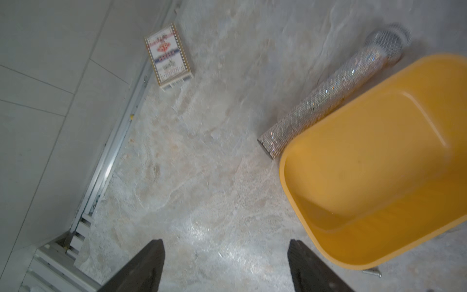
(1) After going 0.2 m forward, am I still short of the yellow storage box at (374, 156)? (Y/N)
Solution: N.
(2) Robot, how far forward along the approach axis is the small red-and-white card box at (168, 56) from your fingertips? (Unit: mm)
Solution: The along-axis distance from the fingertips to the small red-and-white card box at (168, 56) works out to 247 mm.
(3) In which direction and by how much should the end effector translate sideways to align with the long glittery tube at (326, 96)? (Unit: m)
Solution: Measured sideways from the fingers, the position of the long glittery tube at (326, 96) is 0.139 m right.
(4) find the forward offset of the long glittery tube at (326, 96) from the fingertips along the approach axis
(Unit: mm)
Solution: The approach depth from the fingertips to the long glittery tube at (326, 96) is about 174 mm.
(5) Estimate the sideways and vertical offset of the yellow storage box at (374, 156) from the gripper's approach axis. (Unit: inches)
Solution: Aligning the claw with the yellow storage box at (374, 156) in the gripper's frame takes 8.6 in right and 1.0 in down.
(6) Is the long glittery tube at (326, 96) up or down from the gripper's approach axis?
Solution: For pointing at the long glittery tube at (326, 96), the required vertical shift in the gripper's frame is up.
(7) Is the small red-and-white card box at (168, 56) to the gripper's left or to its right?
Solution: To bring the tool in line with the small red-and-white card box at (168, 56), nudge it left.
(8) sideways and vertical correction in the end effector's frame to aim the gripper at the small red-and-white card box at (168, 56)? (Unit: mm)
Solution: To line the gripper up with the small red-and-white card box at (168, 56) in its own frame, it should move 98 mm left and 99 mm up.
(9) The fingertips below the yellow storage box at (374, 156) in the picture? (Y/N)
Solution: Y.
